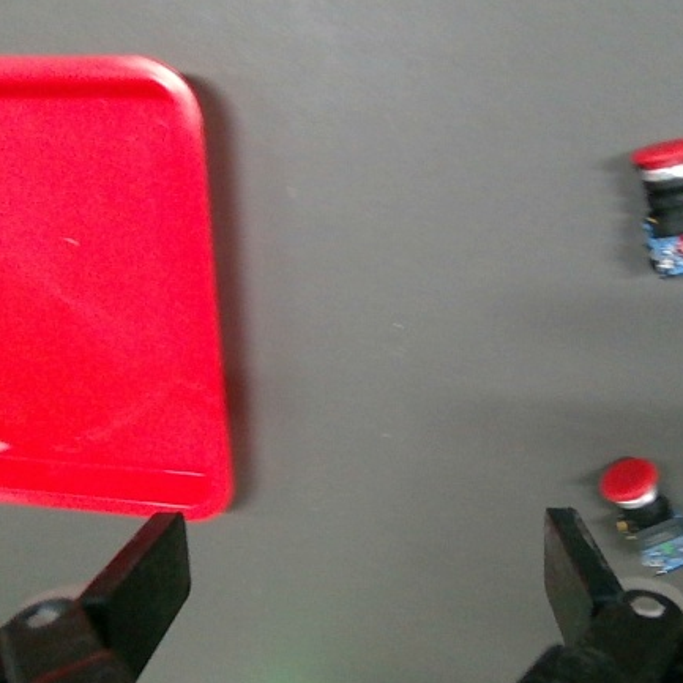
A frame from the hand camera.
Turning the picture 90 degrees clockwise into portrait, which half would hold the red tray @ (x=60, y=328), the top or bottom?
Top
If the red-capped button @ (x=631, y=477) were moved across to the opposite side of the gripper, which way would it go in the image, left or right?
Left
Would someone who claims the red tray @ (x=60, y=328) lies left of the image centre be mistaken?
No
